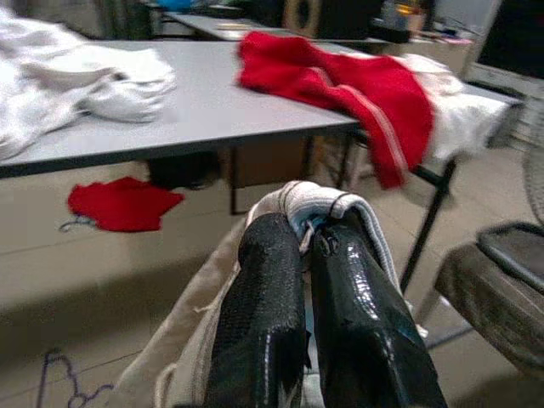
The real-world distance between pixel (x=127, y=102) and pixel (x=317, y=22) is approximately 38.1 inches.
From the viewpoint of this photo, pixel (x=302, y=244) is 3.3 inches away.
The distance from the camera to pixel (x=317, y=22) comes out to 46.9 inches.
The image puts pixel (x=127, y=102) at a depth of 16.8 inches.
